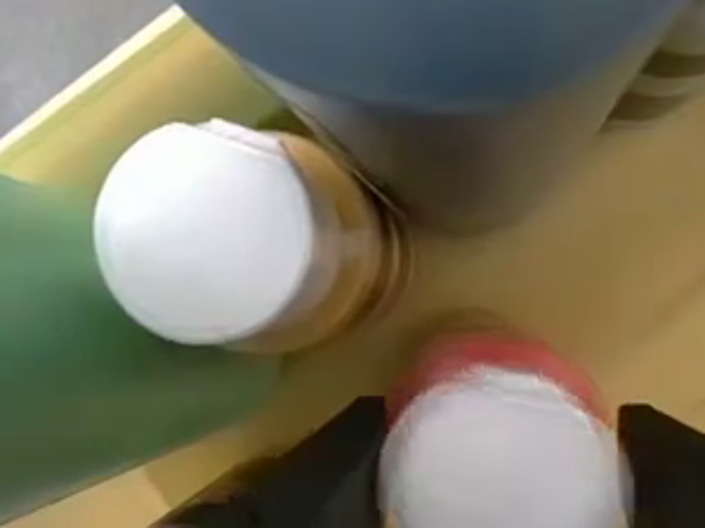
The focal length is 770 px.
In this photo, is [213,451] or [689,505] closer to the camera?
[689,505]

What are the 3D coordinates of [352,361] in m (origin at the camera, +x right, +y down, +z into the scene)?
(0.000, 0.024, 0.190)

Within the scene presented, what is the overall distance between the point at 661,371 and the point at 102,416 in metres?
0.132

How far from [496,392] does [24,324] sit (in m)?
0.051

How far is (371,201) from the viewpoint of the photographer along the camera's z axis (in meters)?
0.120

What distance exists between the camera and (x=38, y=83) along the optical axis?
1.124 m

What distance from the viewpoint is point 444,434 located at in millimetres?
84

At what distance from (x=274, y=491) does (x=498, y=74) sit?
0.046m

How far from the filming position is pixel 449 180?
96mm

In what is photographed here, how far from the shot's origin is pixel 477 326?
0.607ft

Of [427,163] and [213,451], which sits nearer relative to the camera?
[427,163]

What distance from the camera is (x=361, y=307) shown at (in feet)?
0.422

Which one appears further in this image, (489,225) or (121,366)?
(489,225)

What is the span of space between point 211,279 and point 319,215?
0.049 feet

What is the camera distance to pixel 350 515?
0.080 metres

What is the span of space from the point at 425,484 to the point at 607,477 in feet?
0.067

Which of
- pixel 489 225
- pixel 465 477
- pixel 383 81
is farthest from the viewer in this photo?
pixel 489 225

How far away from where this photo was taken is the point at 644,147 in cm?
17.9

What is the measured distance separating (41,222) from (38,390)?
22 mm

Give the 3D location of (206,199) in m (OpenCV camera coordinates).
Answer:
(-0.017, -0.007, 0.091)

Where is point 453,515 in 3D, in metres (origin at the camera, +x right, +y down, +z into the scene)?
(0.011, 0.028, 0.083)

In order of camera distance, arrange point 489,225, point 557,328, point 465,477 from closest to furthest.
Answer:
point 465,477
point 489,225
point 557,328

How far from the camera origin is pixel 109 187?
9.4 centimetres
